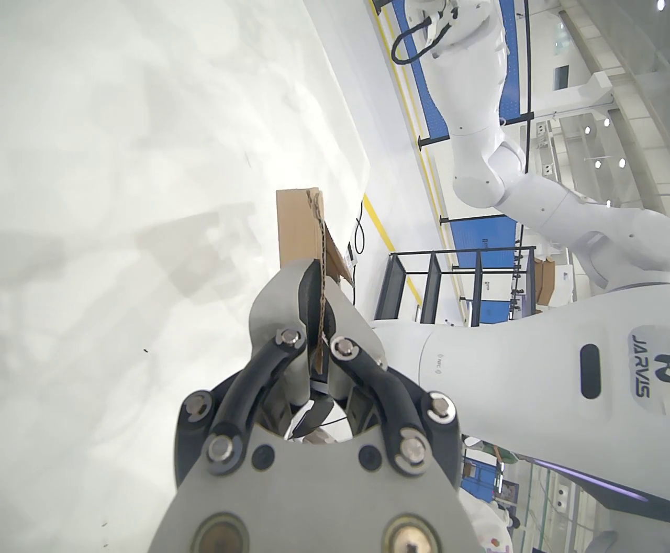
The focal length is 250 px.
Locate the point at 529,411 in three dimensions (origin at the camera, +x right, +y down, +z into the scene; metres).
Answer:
(0.299, 0.186, 0.337)

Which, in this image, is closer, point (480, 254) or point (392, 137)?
point (480, 254)

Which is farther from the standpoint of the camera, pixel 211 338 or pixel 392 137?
pixel 392 137

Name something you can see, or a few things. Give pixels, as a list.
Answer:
- carton [297, 225]

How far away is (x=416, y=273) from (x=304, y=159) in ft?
7.58

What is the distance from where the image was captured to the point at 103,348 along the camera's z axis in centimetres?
21.1

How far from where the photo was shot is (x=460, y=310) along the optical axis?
445.3 centimetres

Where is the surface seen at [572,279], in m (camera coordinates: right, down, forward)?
(1.656, -0.008, 1.547)

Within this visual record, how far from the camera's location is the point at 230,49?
0.31 meters

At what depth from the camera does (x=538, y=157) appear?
3.78 metres

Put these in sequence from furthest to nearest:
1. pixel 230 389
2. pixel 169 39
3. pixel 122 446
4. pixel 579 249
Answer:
pixel 579 249 > pixel 169 39 > pixel 122 446 > pixel 230 389

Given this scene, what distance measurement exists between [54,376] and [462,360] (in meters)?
0.55

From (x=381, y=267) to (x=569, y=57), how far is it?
14.932 ft

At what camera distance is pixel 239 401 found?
6.9 centimetres

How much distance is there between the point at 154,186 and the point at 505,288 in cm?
480.5

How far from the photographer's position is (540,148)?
12.235ft

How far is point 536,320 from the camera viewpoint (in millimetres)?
397

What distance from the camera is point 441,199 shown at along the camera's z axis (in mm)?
3571
